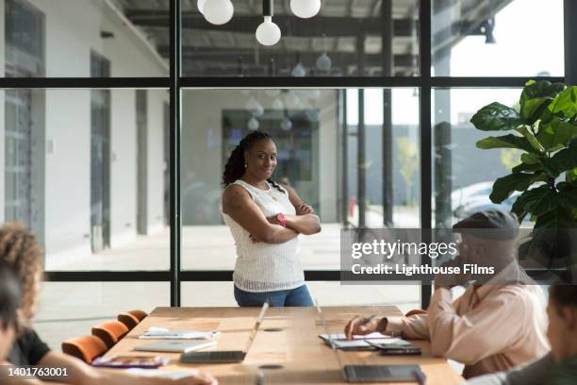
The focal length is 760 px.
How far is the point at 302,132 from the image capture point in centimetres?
636

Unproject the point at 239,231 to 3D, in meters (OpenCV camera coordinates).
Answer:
(-0.27, 0.22, 4.20)

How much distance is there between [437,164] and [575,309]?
3651 millimetres

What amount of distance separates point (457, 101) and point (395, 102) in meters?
0.46

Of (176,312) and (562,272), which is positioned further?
(562,272)

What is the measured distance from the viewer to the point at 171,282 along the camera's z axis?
18.2 ft

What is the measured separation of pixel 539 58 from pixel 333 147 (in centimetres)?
175

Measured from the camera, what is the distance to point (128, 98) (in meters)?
6.50

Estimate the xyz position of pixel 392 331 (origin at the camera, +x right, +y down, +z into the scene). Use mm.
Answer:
(454, 606, 3330)

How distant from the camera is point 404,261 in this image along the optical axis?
574 cm

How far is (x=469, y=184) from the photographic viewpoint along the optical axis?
19.0 feet

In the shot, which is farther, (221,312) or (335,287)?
(335,287)

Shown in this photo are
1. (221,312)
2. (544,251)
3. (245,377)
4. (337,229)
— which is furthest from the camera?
(337,229)

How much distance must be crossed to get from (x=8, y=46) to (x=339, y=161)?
9.40 feet

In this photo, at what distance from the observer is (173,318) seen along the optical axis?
12.9 ft

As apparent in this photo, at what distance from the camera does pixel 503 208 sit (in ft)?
18.7

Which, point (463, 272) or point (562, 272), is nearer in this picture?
point (463, 272)

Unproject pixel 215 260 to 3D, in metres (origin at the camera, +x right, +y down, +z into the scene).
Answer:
(-0.54, 0.51, 5.66)

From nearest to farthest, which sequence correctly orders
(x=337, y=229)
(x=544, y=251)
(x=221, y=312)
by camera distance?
(x=221, y=312) < (x=544, y=251) < (x=337, y=229)

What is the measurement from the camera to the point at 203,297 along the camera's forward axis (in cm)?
560

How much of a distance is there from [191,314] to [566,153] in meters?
2.39

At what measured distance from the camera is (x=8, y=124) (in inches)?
230

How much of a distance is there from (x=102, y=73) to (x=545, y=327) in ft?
16.8
